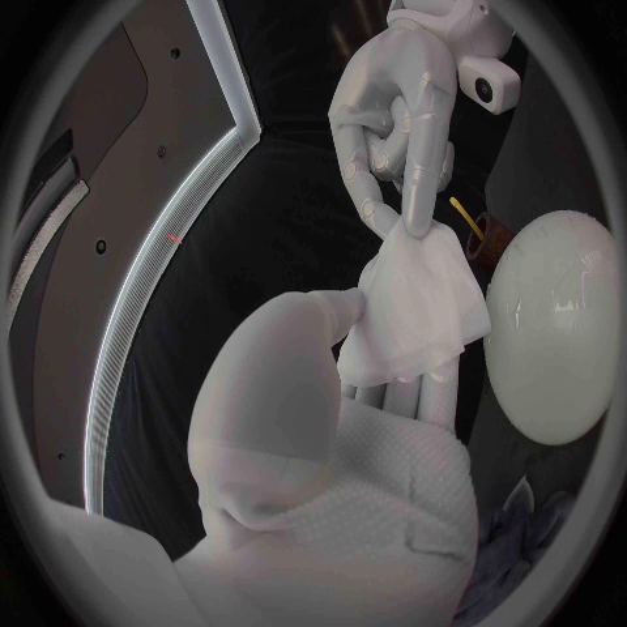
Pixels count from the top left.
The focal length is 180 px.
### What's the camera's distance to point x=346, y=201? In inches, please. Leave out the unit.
31.9

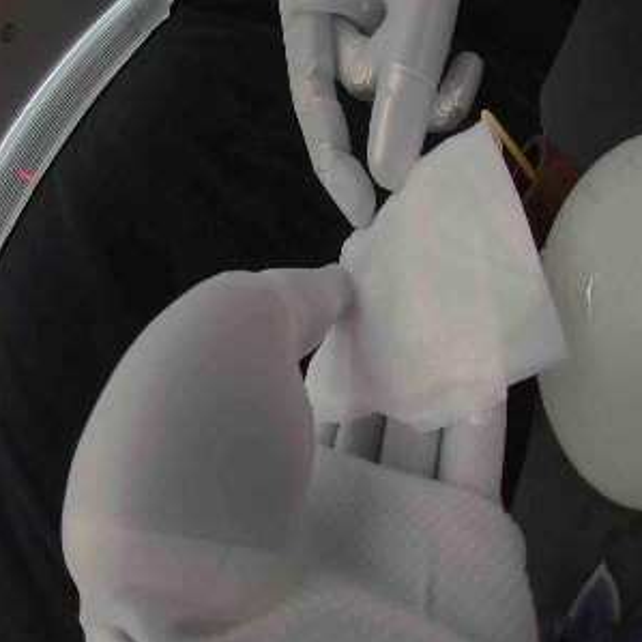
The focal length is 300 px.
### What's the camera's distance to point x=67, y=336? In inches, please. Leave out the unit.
25.3

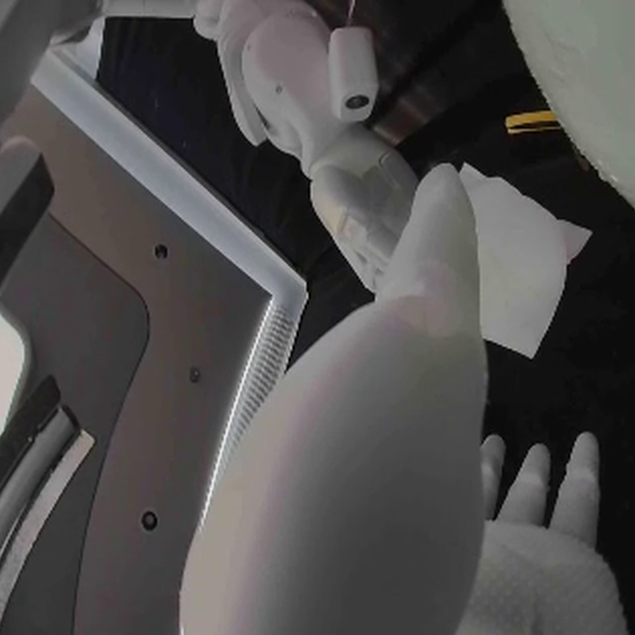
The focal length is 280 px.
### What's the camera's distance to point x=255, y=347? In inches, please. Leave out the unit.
60.0

